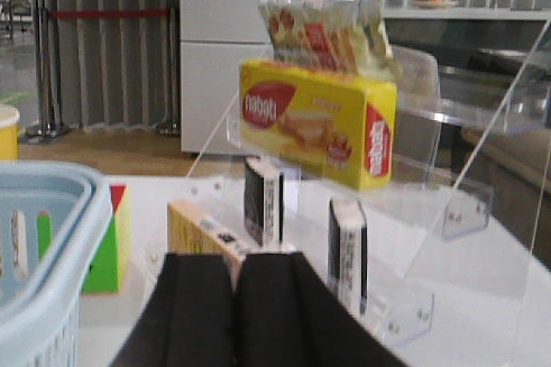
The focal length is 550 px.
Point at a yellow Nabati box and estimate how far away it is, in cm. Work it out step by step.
Pixel: (323, 121)
Edges: (307, 168), (324, 72)
Size in pixels = √((324 − 307)² + (168 − 72)²) = 97 px
Actual size ≈ 9.5 cm
Distance from the camera = focal length × actual size ÷ size in pixels = 550 × 9.5 ÷ 97 = 53.9 cm
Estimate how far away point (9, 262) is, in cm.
42.0
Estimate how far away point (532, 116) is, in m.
0.417
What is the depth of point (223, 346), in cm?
8.4
